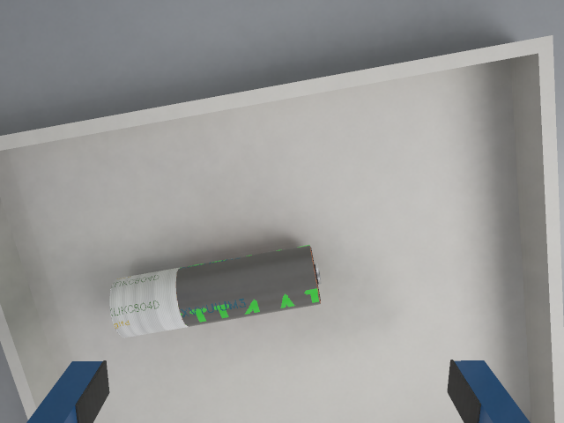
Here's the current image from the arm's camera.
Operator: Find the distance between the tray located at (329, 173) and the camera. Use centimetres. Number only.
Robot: 17.1
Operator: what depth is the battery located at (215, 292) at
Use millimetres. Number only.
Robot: 160
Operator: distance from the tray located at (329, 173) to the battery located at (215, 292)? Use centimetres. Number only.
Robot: 5.7
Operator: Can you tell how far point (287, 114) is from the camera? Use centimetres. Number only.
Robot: 16.6
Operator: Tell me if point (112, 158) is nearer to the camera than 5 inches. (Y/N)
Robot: N.
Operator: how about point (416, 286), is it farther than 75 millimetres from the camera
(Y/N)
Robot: Y.
